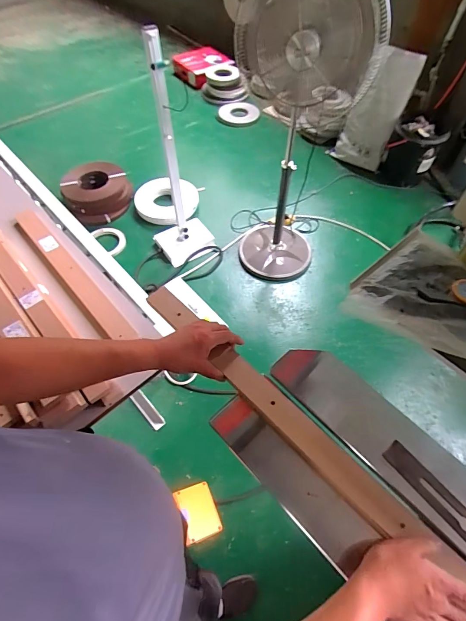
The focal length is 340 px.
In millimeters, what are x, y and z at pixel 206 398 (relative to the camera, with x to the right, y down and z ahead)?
(-119, 399, 1533)

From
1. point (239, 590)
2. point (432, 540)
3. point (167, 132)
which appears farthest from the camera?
point (167, 132)

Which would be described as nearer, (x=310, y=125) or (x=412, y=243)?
(x=412, y=243)

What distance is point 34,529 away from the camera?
25.4 cm

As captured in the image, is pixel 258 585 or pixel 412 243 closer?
pixel 412 243

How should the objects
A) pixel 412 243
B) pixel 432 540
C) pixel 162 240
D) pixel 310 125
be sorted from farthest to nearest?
pixel 310 125 → pixel 162 240 → pixel 412 243 → pixel 432 540

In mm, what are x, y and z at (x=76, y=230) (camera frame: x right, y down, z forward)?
(-520, -266, 1169)

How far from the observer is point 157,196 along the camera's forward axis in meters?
2.110

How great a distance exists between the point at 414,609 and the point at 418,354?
1391 millimetres

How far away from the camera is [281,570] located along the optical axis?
1.168 metres

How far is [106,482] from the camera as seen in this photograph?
0.354 m

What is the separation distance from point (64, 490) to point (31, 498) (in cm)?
3.6

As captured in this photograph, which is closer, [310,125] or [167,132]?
[167,132]

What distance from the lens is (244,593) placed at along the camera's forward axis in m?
1.145

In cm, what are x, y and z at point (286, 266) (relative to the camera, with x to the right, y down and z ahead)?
(30.1, -24.1, 192.2)

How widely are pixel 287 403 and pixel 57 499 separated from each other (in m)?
0.387

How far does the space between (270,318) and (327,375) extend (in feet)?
3.856

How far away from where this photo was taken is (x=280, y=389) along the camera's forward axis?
61.5 centimetres

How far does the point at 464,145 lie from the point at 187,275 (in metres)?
2.010

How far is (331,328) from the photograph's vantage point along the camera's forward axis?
175.3cm

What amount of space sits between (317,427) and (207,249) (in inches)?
59.74

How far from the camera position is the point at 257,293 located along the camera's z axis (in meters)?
1.866

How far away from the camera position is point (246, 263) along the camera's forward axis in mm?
1919
